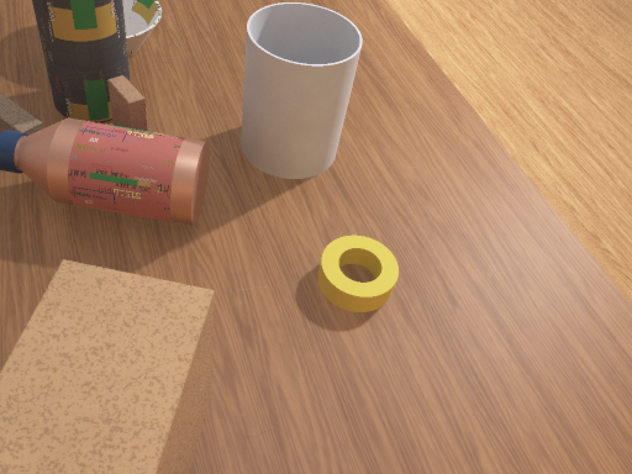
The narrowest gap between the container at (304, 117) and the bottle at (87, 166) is 4.5 cm.
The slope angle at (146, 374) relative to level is 0 degrees.
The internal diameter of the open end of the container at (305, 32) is 8.5 cm.
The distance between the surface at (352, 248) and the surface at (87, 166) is 19.6 cm.
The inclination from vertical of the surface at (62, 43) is 0 degrees.
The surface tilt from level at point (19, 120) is 1 degree.
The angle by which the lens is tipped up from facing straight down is 42 degrees.
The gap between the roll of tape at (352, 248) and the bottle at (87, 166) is 9.8 cm.
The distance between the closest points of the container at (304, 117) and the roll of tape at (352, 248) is 8.4 cm.
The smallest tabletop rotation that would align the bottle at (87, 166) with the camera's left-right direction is 5 degrees.
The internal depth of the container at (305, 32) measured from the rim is 10.9 cm.
